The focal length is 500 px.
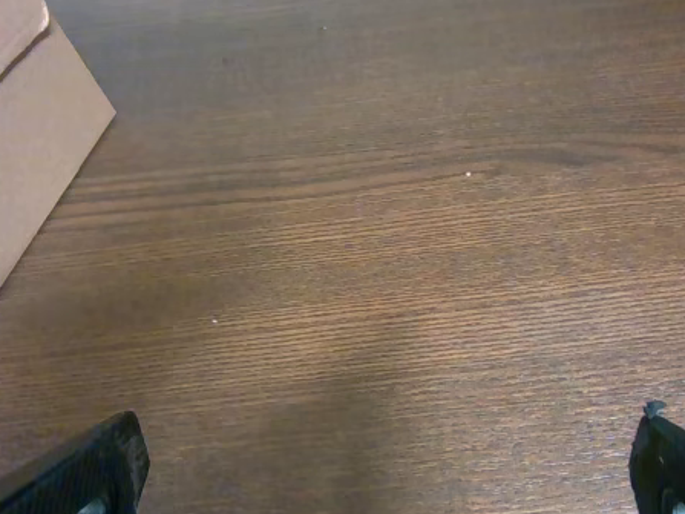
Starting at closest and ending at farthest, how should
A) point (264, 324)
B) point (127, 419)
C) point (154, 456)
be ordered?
point (127, 419) < point (154, 456) < point (264, 324)

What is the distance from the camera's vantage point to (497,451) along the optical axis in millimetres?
178

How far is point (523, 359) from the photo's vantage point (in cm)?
19.5

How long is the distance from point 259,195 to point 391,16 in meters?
0.170

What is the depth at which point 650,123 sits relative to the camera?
0.254 metres

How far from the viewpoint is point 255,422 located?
19.8 centimetres

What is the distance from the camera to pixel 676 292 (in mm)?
201

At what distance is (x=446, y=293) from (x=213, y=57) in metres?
0.227

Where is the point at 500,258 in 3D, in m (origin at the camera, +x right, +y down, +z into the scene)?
(0.073, 0.001, 0.222)

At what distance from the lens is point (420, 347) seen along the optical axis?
0.670 feet

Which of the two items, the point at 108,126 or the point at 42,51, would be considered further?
the point at 108,126

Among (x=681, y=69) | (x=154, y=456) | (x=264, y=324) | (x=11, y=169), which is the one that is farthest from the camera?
(x=681, y=69)

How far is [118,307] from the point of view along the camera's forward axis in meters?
0.235

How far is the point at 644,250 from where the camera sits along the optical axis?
0.701 ft

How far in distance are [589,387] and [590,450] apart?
2.4 cm

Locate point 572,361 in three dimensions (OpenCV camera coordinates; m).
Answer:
(0.093, 0.042, 0.192)

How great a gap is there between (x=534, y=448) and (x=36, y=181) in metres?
0.261

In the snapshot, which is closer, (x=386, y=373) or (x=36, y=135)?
(x=386, y=373)

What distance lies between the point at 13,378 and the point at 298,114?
0.619ft

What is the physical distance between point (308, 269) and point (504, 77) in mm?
169

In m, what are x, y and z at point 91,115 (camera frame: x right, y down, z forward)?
(-0.140, -0.079, 0.292)

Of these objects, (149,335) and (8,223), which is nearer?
(149,335)

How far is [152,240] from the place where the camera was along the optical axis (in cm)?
25.4
